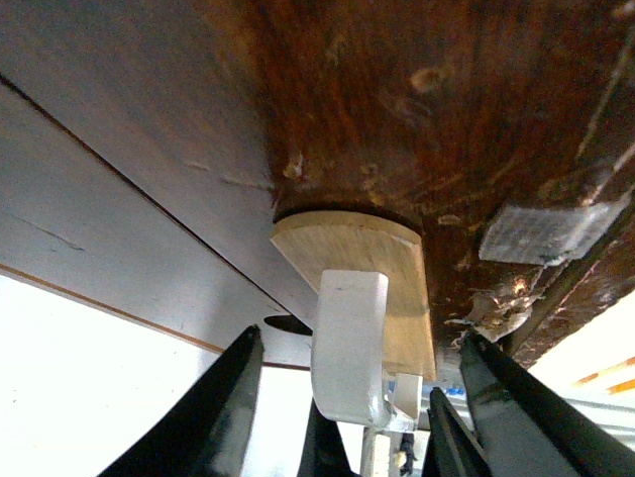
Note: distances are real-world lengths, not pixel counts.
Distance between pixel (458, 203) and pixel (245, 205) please They're about 4 centimeters apart.
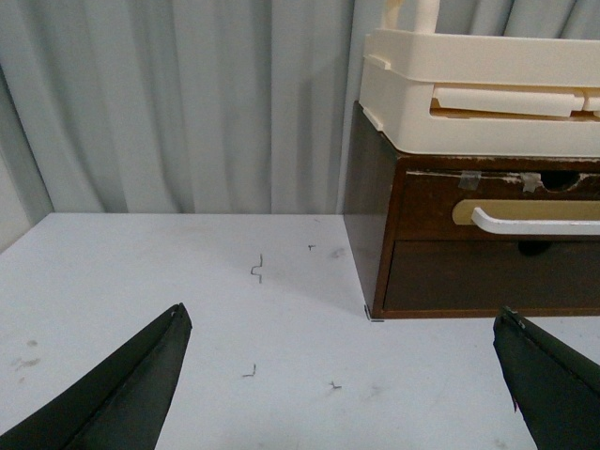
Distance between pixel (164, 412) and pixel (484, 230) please They're about 35 centimeters apart.
